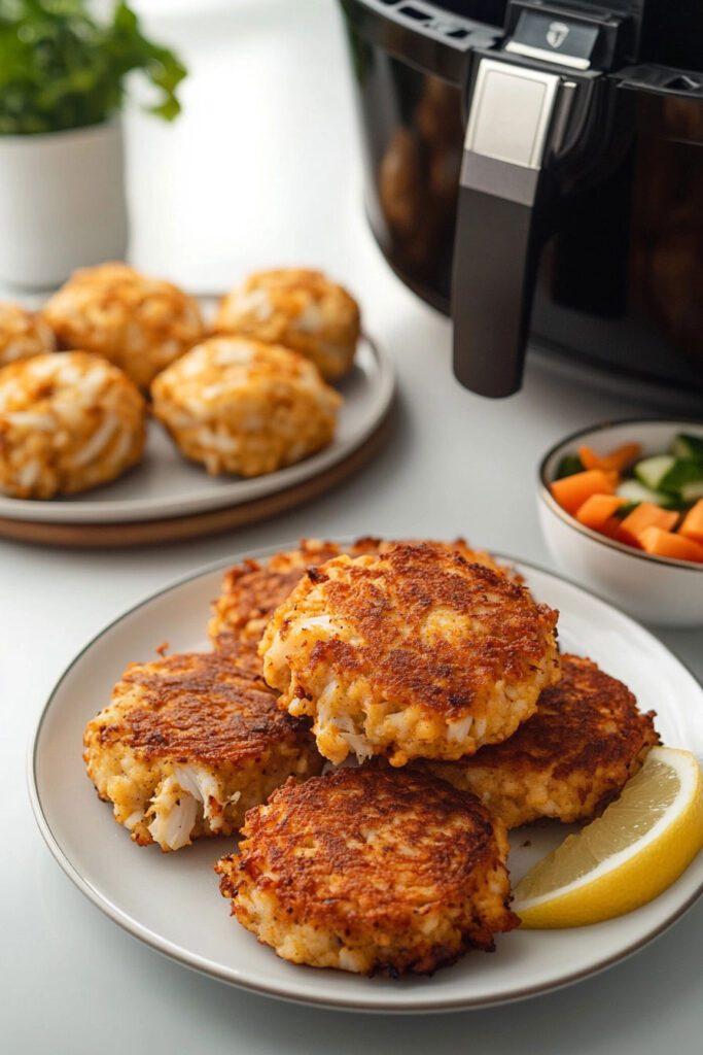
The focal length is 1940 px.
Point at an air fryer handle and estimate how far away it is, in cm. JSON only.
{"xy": [499, 223], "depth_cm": 69.6}
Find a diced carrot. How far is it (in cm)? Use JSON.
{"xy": [581, 488], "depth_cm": 75.0}
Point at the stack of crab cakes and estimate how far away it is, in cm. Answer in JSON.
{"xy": [384, 710], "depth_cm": 59.9}
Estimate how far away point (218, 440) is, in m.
0.81
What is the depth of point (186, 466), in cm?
84.0
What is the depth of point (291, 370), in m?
0.83
